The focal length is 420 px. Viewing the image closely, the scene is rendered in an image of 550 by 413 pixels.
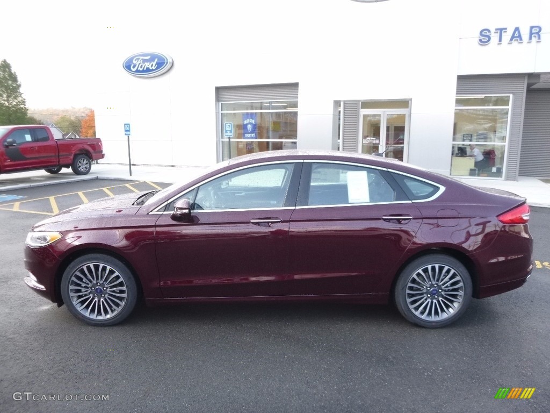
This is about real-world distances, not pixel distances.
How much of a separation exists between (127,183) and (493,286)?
42.9 feet

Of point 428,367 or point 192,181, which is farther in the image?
point 192,181

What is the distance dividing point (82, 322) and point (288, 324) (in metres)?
1.97

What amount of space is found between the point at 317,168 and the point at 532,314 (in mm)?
2635

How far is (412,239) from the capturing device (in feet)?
12.3

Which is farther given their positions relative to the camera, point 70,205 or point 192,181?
point 70,205

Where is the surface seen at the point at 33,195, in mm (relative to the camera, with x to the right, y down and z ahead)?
(-6908, -314, 12000)

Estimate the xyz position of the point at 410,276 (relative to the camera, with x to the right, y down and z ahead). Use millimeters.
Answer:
(1241, 641, 3846)

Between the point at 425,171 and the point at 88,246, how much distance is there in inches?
127

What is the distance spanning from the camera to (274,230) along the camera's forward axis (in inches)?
147

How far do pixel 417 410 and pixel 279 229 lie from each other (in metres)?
1.74

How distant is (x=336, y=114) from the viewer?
605 inches

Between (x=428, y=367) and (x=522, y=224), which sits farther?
(x=522, y=224)

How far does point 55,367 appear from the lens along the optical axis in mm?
3305

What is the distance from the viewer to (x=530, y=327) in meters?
3.95

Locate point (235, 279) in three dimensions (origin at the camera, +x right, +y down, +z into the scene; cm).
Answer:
(-36, 66, 383)

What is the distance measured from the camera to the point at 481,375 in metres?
3.18

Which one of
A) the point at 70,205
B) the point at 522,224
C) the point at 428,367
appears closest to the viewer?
the point at 428,367

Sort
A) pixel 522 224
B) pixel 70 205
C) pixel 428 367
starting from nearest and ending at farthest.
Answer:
pixel 428 367, pixel 522 224, pixel 70 205

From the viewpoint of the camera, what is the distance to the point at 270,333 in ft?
12.5

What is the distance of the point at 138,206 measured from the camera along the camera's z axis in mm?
4055

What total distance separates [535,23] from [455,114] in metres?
3.44

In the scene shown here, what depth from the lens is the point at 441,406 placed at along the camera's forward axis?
9.27 ft
